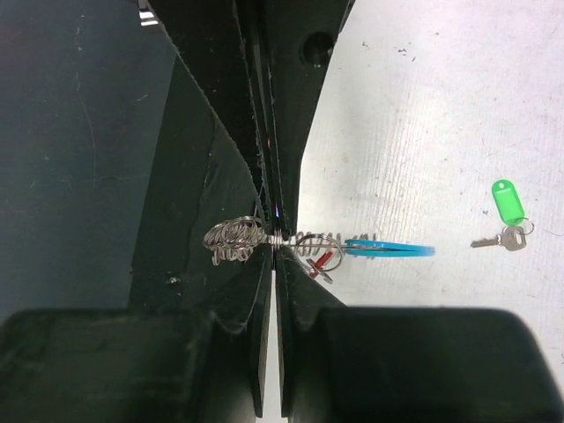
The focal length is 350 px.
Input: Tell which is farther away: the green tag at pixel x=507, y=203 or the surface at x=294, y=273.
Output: The green tag at pixel x=507, y=203
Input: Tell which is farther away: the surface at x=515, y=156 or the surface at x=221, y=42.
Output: The surface at x=515, y=156
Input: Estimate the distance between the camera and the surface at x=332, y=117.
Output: 395 millimetres
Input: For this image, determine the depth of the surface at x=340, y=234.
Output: 382 millimetres
